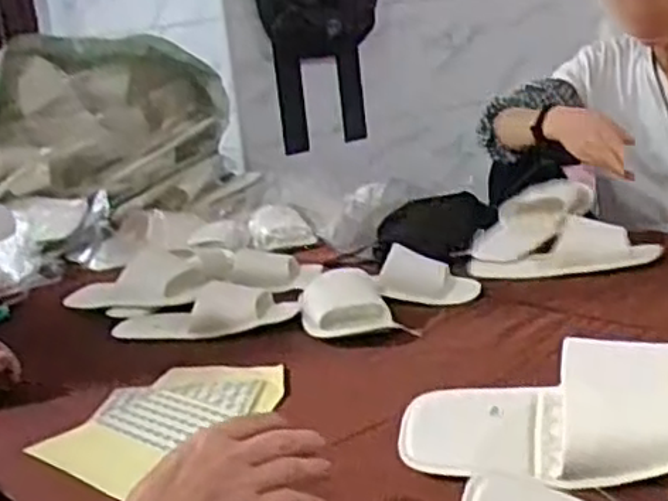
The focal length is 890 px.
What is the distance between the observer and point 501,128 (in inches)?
57.87

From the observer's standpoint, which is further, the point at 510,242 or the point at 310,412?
the point at 510,242

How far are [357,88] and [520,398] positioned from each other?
7.037 feet

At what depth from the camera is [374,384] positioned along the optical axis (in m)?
0.85

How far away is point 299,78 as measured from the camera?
257.8cm

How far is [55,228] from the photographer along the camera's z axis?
1.34 meters

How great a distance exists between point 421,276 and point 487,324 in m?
0.14

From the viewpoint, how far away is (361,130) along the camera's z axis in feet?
9.11

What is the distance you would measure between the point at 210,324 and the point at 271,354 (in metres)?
0.09

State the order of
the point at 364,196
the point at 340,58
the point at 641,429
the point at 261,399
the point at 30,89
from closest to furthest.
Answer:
the point at 641,429
the point at 261,399
the point at 364,196
the point at 30,89
the point at 340,58

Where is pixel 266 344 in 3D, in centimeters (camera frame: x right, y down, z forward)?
(-7.5, 10.5, 98.9)

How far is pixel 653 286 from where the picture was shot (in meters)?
1.02

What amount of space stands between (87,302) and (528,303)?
0.54 metres

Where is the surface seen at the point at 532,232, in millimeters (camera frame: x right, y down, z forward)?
(269, -24, 1201)

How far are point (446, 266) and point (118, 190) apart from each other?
59.6 cm

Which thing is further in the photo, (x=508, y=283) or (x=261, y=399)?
(x=508, y=283)

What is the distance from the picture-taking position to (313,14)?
256.4cm

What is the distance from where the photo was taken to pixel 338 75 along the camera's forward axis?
2713 millimetres

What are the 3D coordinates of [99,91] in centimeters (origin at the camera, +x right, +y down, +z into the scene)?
(-39.7, -27.0, 151.4)

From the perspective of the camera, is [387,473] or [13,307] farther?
[13,307]

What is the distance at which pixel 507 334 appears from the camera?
36.77 inches

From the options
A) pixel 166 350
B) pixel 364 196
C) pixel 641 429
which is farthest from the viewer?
pixel 364 196

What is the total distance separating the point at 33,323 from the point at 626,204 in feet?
3.28
